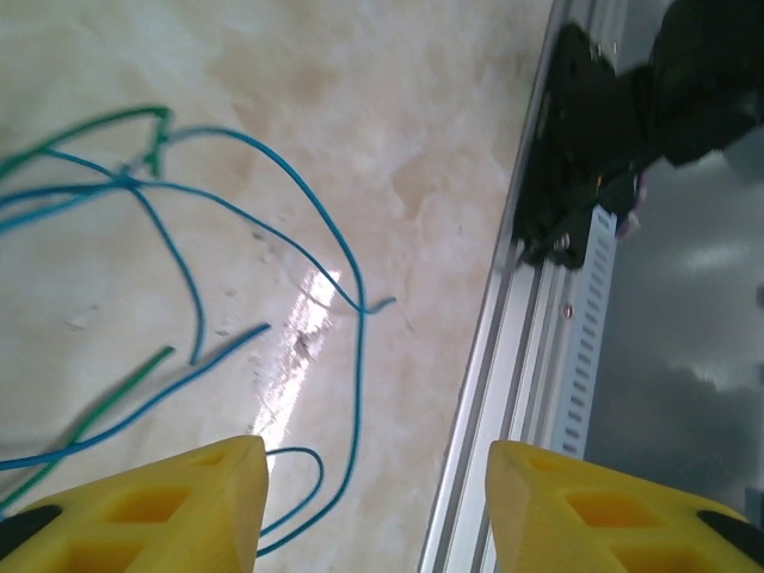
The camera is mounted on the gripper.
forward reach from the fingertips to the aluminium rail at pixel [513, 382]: 175 millimetres
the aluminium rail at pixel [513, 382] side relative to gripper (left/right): right
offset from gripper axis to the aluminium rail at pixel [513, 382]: right by 87 millimetres / down by 112 millimetres
